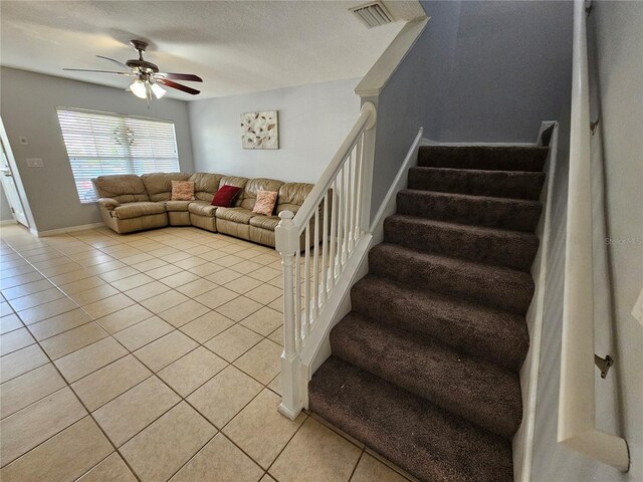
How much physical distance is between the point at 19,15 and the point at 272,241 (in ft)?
10.4

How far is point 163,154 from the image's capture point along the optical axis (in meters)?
5.83

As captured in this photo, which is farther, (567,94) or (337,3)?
(567,94)

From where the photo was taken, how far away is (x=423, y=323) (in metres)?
1.50

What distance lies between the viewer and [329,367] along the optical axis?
5.12 ft

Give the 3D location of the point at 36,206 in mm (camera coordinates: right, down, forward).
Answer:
(-4495, -547, 4293)

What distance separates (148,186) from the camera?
5.31 m

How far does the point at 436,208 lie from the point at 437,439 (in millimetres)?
1395

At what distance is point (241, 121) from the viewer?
17.0ft

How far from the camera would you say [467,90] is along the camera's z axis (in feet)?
9.96

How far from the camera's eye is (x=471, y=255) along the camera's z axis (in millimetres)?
1704

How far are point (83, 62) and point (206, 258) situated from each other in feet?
9.75

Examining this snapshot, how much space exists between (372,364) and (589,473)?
922 millimetres

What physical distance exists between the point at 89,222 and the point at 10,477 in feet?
16.0

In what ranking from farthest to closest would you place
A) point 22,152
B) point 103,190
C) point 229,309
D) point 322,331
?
point 103,190, point 22,152, point 229,309, point 322,331

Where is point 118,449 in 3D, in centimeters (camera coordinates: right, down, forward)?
(-100, 102, 133)

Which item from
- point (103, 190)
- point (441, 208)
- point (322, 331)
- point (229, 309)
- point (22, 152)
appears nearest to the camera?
point (322, 331)

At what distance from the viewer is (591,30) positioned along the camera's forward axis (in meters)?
1.42

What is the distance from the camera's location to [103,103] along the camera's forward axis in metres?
4.76

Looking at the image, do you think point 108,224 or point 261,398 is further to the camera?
point 108,224

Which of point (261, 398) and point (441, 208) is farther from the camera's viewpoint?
point (441, 208)

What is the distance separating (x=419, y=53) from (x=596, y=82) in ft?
4.07

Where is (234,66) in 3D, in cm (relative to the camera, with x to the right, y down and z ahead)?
(-112, -226, 352)
